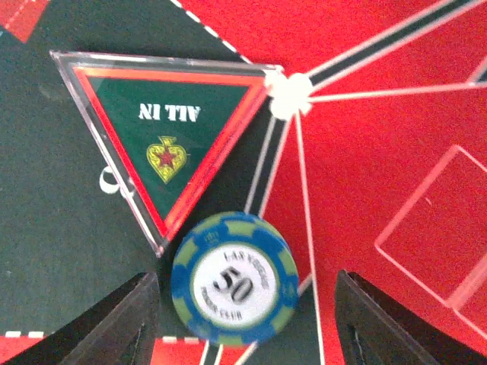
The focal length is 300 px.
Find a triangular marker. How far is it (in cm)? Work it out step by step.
Location: (166, 119)
Edge pixels: (103, 154), (271, 66)
Apparent span = √((271 − 103)² + (154 − 66)²) = 190 px
Real span ≈ 6.2 cm
Distance from the camera = focal length × real span / apparent span = 300 × 6.2 / 190 = 9.8 cm
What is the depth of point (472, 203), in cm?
10.3
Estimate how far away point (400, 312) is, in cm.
6.4
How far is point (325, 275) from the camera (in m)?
0.103
